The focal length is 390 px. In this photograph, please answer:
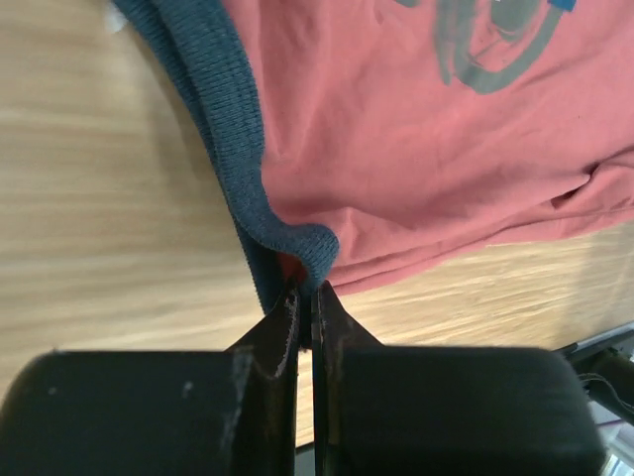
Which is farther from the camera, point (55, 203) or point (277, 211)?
point (277, 211)

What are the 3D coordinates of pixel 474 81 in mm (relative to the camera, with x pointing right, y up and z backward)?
(81, 82, -199)

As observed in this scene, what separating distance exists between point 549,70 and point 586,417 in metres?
0.254

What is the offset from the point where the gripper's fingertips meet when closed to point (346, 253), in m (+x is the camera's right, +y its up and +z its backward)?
(0.017, 0.012, -0.037)

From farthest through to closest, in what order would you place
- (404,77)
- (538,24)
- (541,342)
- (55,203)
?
(541,342) → (538,24) → (404,77) → (55,203)

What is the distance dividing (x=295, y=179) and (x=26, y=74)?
0.097 meters

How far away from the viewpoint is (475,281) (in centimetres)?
27.1

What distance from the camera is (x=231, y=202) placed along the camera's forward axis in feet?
0.455

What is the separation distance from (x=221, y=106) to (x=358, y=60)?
2.71 inches

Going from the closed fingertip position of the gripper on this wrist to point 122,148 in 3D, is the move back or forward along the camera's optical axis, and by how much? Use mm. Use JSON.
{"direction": "back", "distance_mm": 20}

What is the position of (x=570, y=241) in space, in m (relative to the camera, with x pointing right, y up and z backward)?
(0.210, -0.001, -0.321)

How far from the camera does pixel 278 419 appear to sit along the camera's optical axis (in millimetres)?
53

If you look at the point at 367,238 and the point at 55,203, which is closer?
the point at 55,203

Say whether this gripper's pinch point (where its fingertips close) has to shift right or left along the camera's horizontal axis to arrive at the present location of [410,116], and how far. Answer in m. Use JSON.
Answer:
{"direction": "right", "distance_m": 0.048}

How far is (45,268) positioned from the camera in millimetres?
131

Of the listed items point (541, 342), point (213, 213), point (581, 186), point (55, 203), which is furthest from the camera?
point (541, 342)

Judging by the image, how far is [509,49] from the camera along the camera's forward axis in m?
0.202

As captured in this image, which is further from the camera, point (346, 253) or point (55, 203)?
point (346, 253)

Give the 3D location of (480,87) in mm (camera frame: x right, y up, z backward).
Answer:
(86, 81, -204)

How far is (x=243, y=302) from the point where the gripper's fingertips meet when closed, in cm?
4.3

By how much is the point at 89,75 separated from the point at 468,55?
0.165 metres

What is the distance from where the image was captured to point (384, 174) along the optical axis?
7.64 inches

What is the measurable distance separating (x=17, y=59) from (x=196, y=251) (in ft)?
0.267

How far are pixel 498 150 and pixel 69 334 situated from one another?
235mm

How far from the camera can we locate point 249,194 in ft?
0.464

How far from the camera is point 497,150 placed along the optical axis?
9.00 inches

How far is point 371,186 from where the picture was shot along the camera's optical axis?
0.632ft
